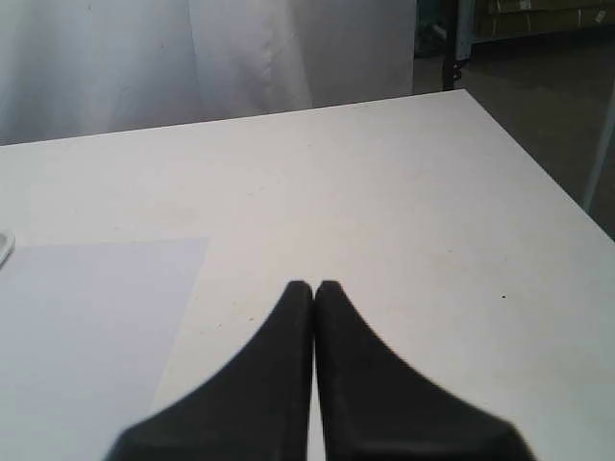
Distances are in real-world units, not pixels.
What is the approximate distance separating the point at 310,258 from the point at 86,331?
181 millimetres

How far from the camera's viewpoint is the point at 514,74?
8.823 feet

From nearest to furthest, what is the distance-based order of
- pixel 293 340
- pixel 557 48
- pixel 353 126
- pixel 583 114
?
1. pixel 293 340
2. pixel 353 126
3. pixel 583 114
4. pixel 557 48

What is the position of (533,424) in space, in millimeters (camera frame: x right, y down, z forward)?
(127, 119, 267)

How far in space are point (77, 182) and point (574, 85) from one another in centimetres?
262.9

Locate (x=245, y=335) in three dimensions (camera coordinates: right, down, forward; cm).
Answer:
(-4.4, 8.9, 33.9)

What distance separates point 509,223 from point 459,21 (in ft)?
1.90

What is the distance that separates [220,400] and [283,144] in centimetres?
53.2

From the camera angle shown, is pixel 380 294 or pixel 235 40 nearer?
pixel 380 294

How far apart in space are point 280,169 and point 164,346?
0.25m

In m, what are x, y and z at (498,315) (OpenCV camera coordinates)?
(0.134, 0.073, 0.334)

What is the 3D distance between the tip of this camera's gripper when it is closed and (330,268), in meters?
0.27

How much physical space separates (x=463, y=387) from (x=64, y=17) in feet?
2.56

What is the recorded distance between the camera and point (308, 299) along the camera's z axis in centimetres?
10.4

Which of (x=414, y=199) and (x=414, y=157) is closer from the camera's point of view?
(x=414, y=199)

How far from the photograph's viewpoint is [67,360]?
1.097 feet

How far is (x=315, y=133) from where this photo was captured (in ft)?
1.99

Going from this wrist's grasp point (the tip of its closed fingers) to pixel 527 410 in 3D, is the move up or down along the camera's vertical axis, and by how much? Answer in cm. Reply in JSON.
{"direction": "down", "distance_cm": 8.1}

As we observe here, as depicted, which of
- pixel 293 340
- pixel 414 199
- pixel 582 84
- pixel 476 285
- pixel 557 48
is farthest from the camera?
pixel 557 48

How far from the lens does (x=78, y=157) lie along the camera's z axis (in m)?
0.60

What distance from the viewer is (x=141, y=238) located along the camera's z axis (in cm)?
44.8

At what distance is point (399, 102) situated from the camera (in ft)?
2.18

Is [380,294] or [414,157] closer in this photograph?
[380,294]

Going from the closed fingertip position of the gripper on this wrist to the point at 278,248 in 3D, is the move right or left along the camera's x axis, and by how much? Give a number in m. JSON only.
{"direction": "left", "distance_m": 0.027}

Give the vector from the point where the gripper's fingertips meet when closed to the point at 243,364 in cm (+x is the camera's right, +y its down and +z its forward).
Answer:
(-1.2, -0.9, -4.2)

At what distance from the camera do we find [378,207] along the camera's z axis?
17.90 inches

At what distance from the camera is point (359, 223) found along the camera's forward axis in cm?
43.7
